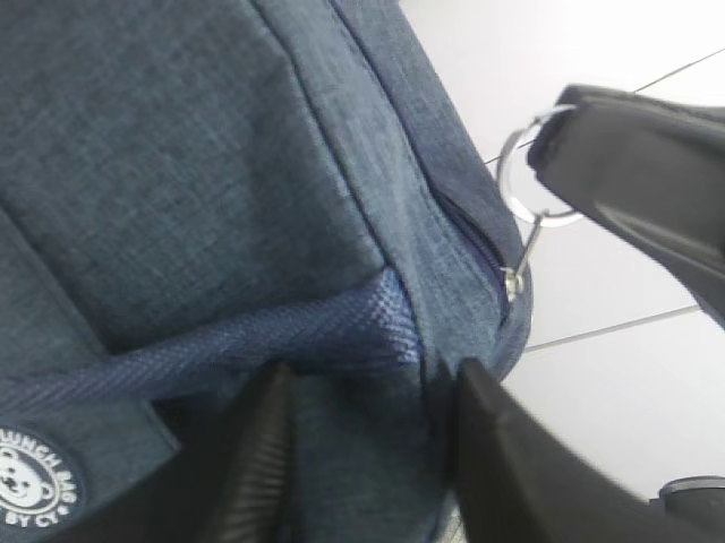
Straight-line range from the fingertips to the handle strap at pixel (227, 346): 3.5 cm.
